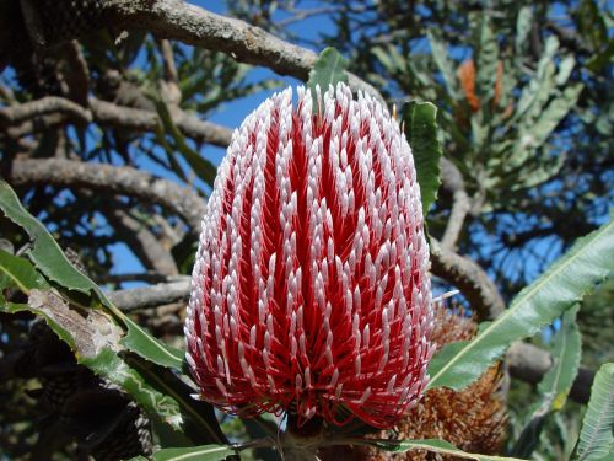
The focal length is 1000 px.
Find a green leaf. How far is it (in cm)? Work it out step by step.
Pixel: (424, 148)
Opposite edges: (418, 102), (427, 212)
Span in pixels = sqrt((427 - 418)**2 + (212 - 102)**2) = 110 px
True span ~ 3.7 cm
Depth = focal length * true span / span in pixels = 1000 * 3.7 / 110 = 33.6 cm
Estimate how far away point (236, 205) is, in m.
0.285
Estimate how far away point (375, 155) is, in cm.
29.7
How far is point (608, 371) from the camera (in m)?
0.301
